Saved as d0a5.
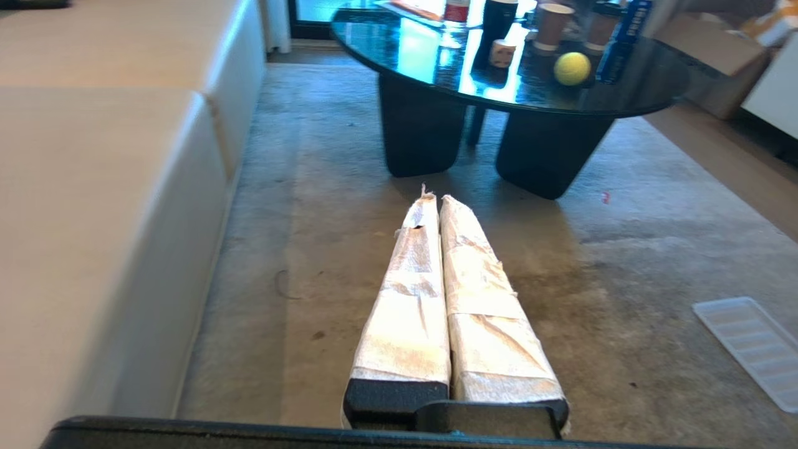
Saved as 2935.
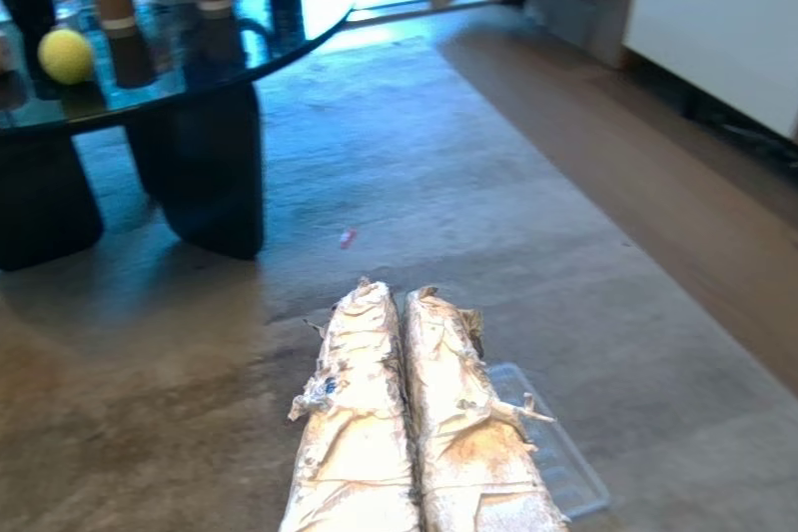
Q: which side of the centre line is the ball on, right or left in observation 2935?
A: left
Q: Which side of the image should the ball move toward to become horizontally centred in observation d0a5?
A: left
